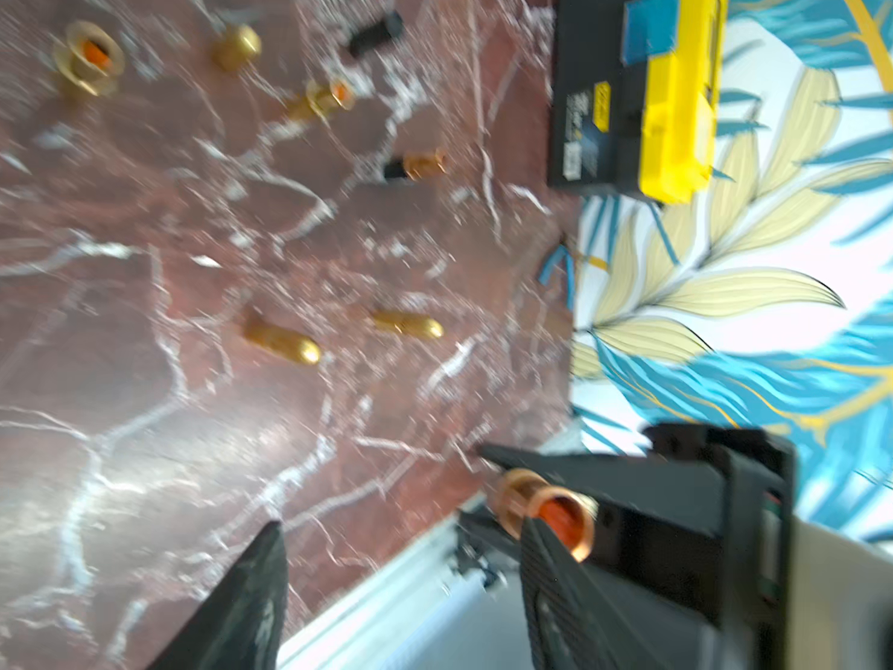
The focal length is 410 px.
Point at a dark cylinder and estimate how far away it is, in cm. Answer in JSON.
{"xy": [387, 29], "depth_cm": 30.5}
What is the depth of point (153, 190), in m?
0.242
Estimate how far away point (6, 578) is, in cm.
21.0
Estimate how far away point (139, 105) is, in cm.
23.4
